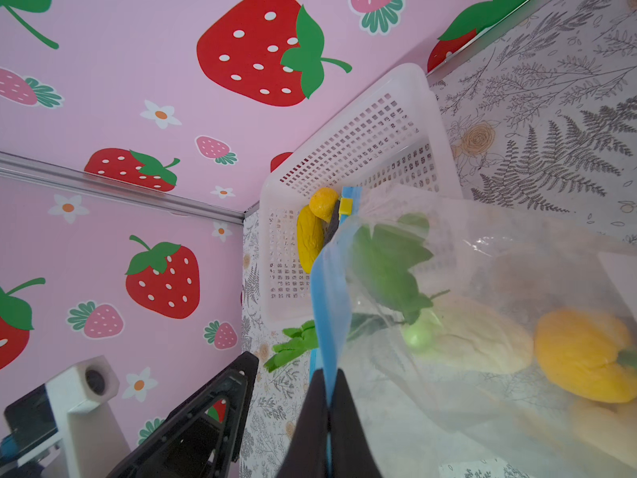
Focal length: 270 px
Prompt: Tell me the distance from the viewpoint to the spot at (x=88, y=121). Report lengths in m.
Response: 0.493 meters

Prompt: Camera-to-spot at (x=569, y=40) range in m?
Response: 0.275 meters

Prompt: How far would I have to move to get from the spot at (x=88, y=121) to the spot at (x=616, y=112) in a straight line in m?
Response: 0.746 meters

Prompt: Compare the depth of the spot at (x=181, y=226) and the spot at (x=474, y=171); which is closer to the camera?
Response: the spot at (x=474, y=171)

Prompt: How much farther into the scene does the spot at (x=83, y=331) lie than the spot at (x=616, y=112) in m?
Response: 0.332 meters

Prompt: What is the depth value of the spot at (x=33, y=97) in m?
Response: 0.444 meters

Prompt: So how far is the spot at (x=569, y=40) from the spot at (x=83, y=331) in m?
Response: 0.895 meters

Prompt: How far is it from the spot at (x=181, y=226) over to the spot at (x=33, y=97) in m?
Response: 0.370 meters

